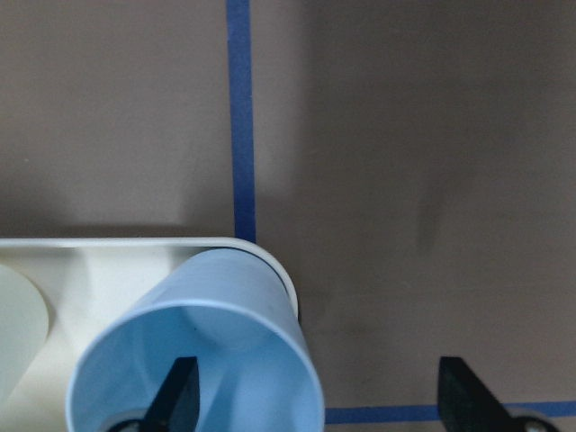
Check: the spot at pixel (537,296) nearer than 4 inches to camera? nope
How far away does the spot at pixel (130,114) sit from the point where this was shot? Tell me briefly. Roughly 7.3 inches.
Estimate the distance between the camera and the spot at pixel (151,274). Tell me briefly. The spot at pixel (151,274) sits about 7.9 inches away.
